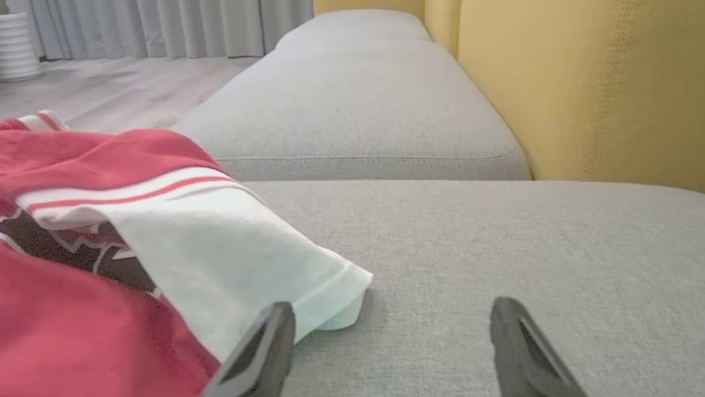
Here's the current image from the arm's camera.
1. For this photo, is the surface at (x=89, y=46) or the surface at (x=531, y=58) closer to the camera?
the surface at (x=531, y=58)
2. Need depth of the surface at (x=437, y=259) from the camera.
31.8 centimetres
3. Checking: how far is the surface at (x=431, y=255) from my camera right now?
32.3 centimetres
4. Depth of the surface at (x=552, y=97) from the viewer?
66.9 centimetres
